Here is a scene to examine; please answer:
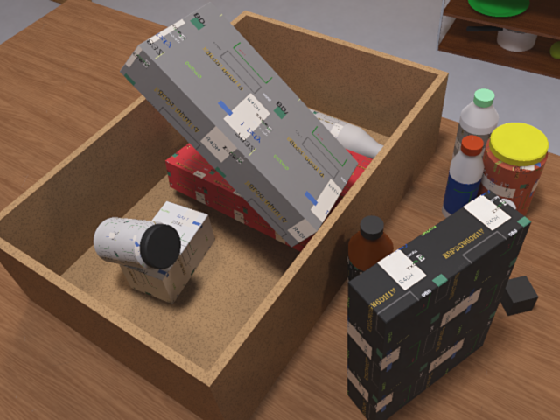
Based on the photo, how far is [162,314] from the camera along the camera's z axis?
85.2 centimetres

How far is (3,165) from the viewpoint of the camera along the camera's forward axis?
109.7cm

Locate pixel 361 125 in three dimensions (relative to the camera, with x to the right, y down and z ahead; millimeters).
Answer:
(153, -158, 1072)

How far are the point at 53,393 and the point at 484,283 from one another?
584 millimetres

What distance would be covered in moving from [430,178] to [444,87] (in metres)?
0.160

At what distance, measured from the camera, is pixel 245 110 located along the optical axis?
730mm

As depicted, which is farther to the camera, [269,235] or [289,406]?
[269,235]

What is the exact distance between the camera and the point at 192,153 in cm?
95.6

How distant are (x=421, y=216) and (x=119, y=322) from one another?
1.671ft

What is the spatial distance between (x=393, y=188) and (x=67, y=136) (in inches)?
25.74

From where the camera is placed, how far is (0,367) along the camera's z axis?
0.823 m

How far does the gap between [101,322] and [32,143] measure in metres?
0.579

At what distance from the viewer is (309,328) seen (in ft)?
2.647

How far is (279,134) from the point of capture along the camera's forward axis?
0.752 meters

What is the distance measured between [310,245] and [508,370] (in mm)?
318

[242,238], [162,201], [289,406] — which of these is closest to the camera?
[289,406]

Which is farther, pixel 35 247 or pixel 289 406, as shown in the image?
pixel 35 247

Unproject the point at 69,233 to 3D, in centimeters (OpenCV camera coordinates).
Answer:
(-32.6, 3.6, 89.4)

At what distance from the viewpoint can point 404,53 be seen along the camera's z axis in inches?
104.22

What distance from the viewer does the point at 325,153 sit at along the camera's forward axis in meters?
0.797

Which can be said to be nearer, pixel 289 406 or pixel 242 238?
pixel 289 406

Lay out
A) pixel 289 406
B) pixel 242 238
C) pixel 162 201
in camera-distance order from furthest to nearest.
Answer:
pixel 162 201 → pixel 242 238 → pixel 289 406

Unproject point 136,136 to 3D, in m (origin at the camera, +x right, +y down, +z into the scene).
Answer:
(-0.232, -0.119, 0.935)
